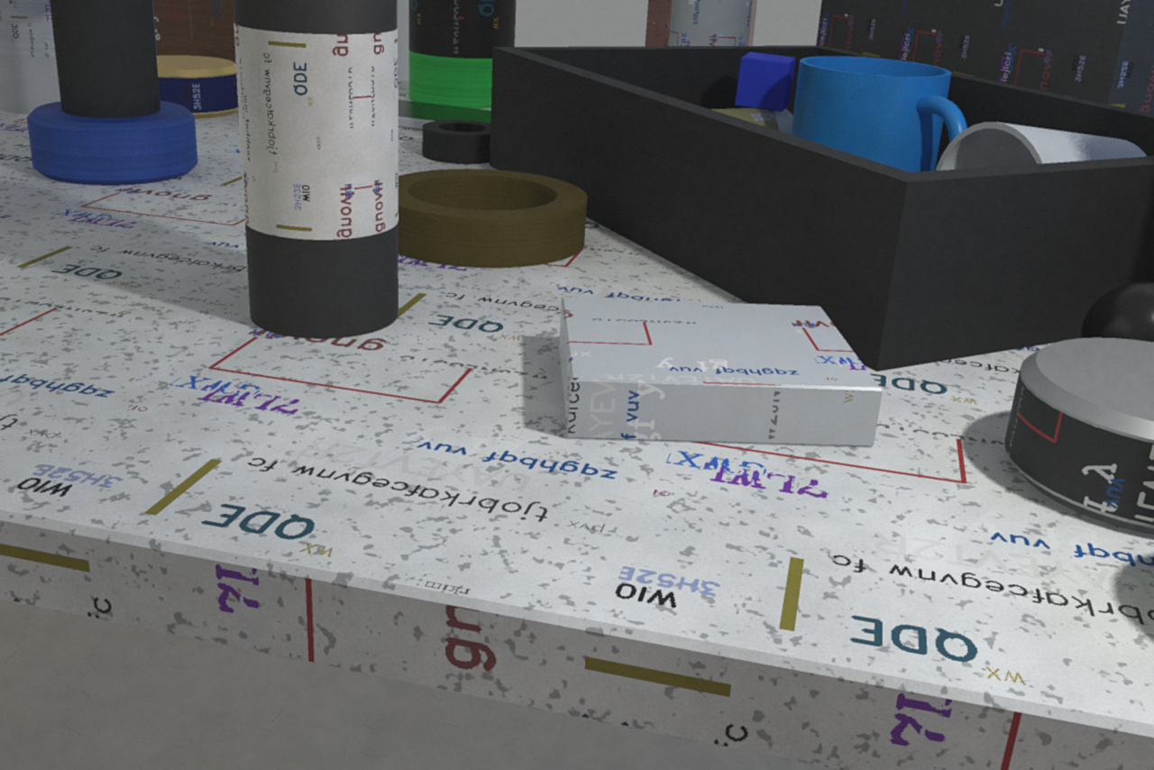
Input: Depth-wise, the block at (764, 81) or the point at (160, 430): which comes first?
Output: The point at (160, 430).
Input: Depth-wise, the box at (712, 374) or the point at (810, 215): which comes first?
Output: The box at (712, 374).
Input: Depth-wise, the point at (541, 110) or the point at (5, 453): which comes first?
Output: The point at (5, 453).
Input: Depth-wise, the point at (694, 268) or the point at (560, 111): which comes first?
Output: The point at (694, 268).
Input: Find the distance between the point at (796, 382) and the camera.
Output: 38.8 centimeters.
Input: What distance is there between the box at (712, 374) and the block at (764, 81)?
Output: 40.9 centimeters.
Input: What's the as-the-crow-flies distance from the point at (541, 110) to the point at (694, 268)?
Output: 18.0 centimeters.
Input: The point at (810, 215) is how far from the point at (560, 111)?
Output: 23.0 centimeters.
